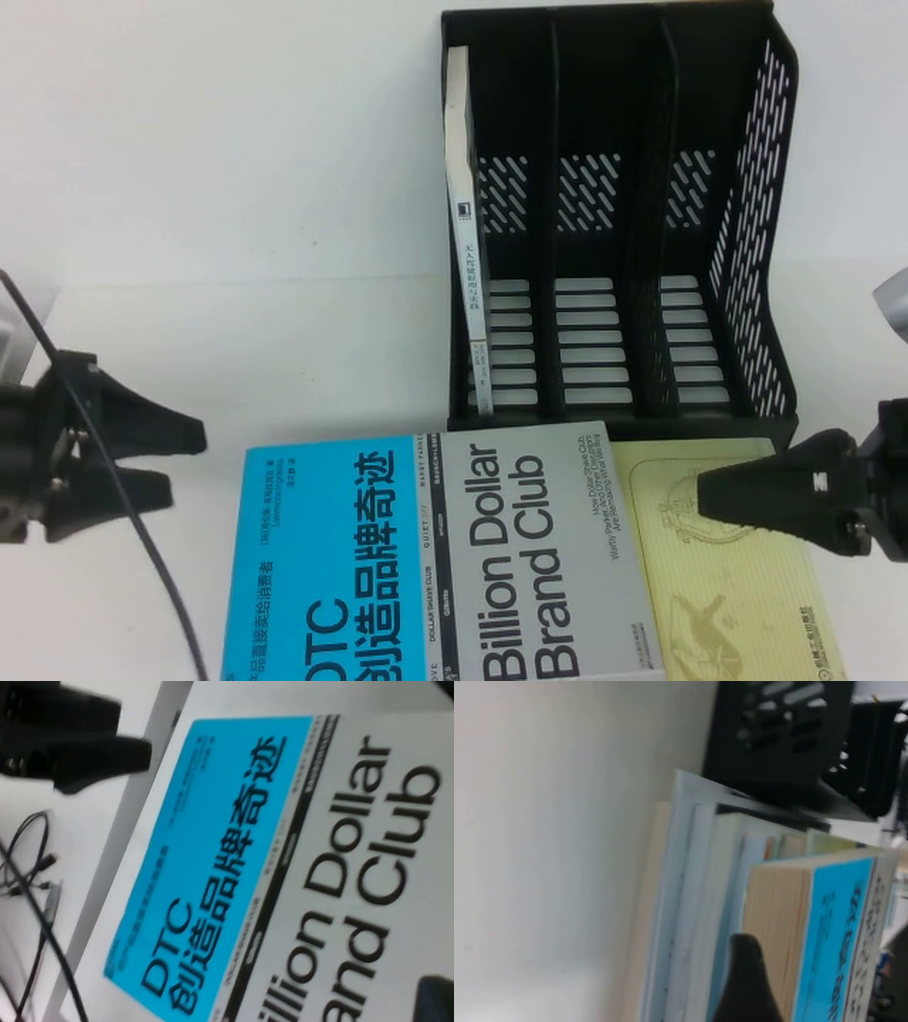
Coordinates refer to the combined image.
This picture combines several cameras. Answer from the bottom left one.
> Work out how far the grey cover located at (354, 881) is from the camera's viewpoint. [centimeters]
23.7 cm.
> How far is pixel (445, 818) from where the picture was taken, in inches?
8.4 in.
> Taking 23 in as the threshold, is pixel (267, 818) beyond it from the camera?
No.
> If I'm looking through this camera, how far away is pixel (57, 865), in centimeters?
80.2 cm.
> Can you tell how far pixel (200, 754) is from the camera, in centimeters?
35.0 cm.
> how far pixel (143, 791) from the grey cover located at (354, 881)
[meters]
0.538 m.
